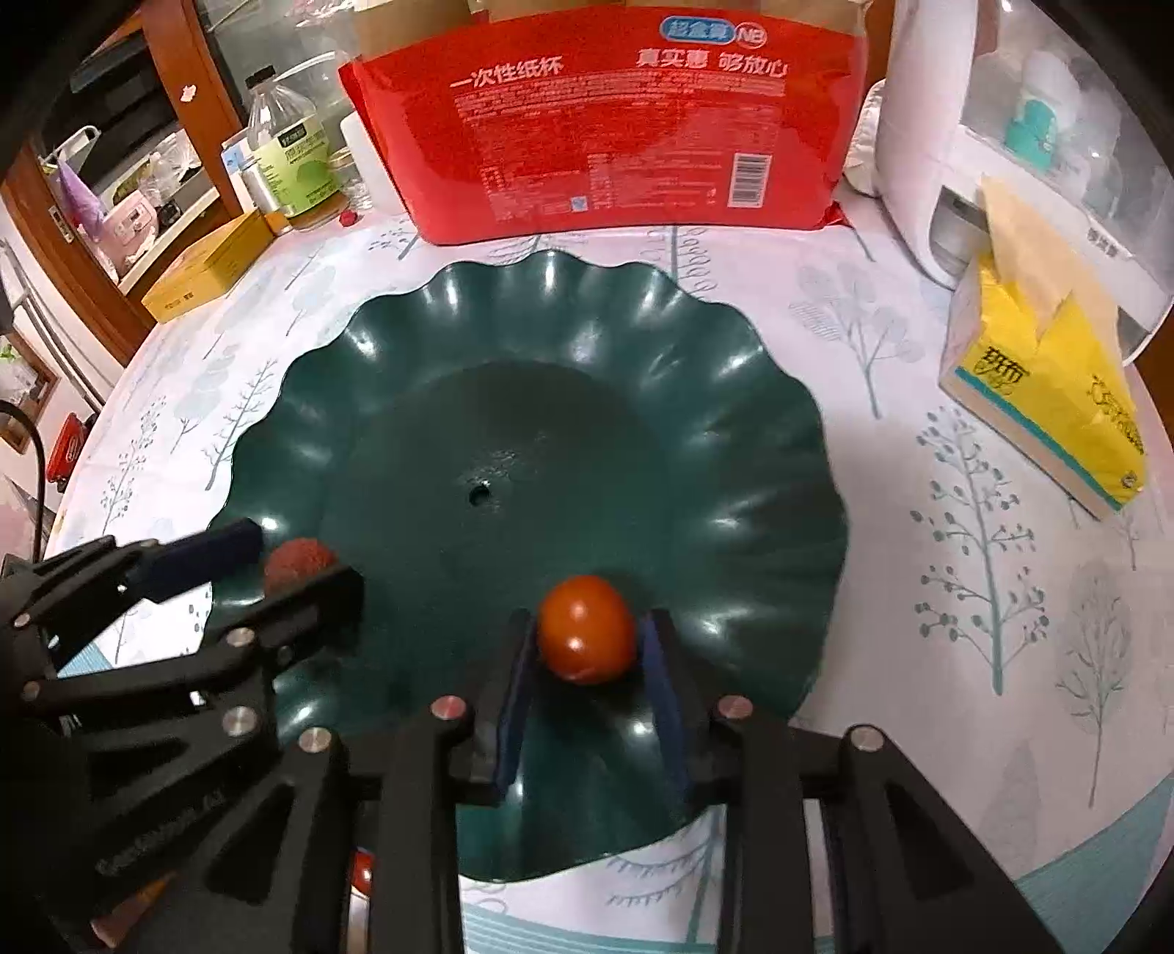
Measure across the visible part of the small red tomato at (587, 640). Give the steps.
True size ≈ 2.9 cm
Edge pixels: (587, 575), (587, 684)
Size in the image = 684 - 575 = 109 px
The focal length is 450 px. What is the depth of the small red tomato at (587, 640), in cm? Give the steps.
Distance from the camera = focal length · true size / size in the image = 450 · 2.9 / 109 = 12.0 cm
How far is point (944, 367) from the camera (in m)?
0.163
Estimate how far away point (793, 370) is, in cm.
17.7
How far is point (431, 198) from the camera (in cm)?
21.1
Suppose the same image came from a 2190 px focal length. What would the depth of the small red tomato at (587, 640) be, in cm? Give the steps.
Distance from the camera = focal length · true size / size in the image = 2190 · 2.9 / 109 = 58.3 cm
